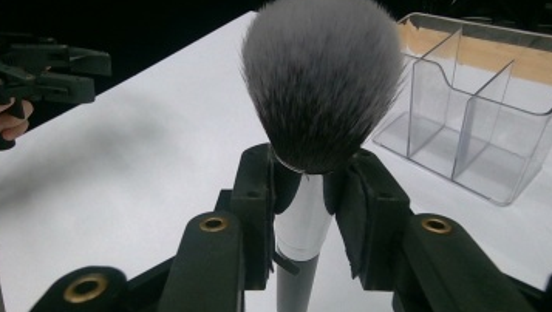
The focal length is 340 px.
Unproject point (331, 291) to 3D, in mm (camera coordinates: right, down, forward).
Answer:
(38, 93, 229)

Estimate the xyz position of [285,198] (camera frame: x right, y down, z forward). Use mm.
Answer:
(3, 12, 94)

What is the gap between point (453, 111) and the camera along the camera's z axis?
22.9cm

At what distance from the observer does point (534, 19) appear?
1.408m

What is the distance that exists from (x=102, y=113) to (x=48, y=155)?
89mm

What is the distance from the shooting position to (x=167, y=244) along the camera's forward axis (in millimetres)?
288

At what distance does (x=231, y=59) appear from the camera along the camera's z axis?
20.30 inches

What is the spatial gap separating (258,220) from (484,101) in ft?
0.632

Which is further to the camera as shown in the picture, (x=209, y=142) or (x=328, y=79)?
(x=209, y=142)

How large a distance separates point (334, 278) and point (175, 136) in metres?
0.257

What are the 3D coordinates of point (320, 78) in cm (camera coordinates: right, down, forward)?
(0.8, -1.4, 6.1)

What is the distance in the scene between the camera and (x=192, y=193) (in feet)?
1.069

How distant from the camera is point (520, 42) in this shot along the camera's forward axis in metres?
0.226

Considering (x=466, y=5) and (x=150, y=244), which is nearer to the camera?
(x=150, y=244)

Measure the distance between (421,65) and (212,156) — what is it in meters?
0.221

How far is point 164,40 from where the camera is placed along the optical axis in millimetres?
1087

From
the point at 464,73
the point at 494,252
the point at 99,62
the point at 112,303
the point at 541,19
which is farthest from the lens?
the point at 541,19

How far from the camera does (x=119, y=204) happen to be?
0.336 meters

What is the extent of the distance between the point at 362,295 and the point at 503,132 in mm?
139

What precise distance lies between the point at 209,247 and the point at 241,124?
1.088ft

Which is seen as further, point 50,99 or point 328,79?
point 50,99

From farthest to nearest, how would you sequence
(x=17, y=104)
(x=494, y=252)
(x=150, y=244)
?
1. (x=17, y=104)
2. (x=150, y=244)
3. (x=494, y=252)

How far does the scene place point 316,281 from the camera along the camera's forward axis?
0.236 m
